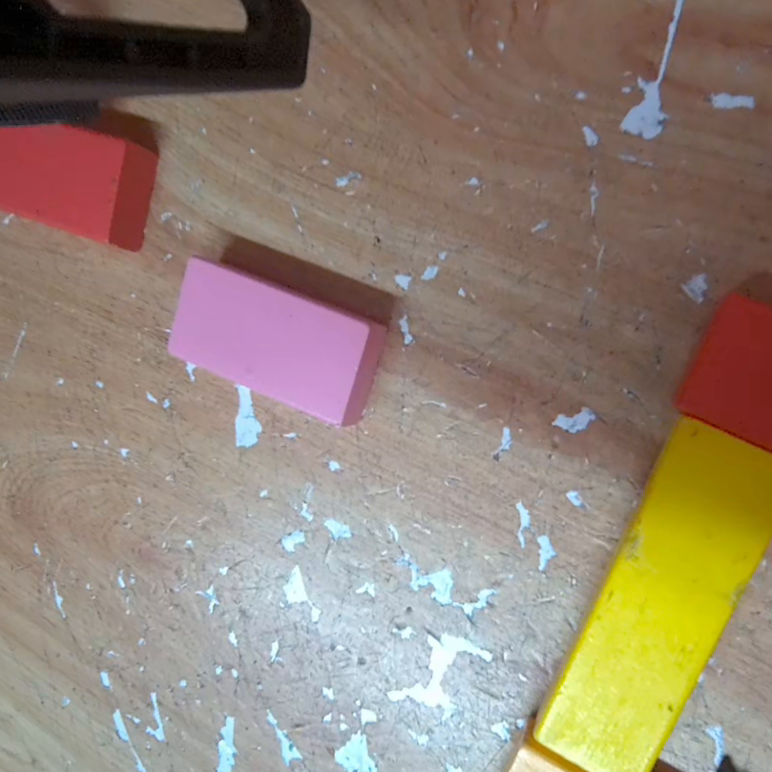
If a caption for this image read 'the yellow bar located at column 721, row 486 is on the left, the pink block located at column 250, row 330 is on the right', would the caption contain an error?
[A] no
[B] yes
[B]
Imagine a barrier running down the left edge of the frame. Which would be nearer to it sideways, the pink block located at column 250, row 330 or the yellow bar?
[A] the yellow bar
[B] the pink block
[B]
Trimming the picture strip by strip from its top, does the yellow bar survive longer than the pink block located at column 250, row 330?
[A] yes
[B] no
[A]
